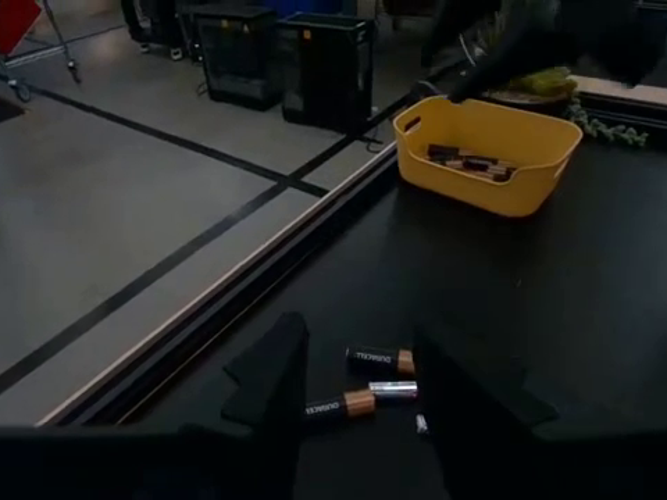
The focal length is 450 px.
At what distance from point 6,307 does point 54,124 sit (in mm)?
1552

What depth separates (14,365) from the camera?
1297 millimetres

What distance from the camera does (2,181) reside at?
2.119 metres

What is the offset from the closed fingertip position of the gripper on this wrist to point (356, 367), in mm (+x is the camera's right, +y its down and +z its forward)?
(9, 56, 182)

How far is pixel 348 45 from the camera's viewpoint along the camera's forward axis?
2108 millimetres

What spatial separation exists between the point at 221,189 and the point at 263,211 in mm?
279

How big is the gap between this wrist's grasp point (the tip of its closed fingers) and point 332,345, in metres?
0.203

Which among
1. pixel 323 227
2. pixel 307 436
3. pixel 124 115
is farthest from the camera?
pixel 124 115

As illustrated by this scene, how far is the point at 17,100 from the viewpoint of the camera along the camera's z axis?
2.862 m

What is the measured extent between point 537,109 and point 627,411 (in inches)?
12.07

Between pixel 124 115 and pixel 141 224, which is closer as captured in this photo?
pixel 141 224

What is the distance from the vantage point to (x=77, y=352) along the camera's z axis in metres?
1.332

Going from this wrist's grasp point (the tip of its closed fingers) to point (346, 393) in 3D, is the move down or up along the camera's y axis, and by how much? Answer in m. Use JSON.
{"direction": "down", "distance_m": 0.065}

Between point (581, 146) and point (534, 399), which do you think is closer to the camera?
point (534, 399)

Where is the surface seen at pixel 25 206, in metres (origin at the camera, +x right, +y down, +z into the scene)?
(-1.382, -0.197, 1.946)

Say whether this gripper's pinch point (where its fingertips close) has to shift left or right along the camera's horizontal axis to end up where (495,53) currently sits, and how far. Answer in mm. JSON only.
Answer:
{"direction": "right", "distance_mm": 96}

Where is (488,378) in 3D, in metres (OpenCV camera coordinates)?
(0.024, 0.020, 0.071)

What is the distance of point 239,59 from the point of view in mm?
2523

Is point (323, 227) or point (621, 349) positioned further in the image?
point (323, 227)

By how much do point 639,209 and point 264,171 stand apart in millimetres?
1821

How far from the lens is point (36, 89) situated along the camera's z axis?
3038mm

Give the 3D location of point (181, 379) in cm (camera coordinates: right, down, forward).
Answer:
(-10.0, 8.5, 28.9)

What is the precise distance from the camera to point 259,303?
0.340m

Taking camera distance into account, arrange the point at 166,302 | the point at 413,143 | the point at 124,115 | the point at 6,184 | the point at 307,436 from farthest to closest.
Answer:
the point at 124,115
the point at 6,184
the point at 166,302
the point at 413,143
the point at 307,436

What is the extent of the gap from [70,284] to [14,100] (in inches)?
81.10

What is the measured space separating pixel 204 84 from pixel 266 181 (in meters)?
1.391

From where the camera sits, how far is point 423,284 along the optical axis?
350mm
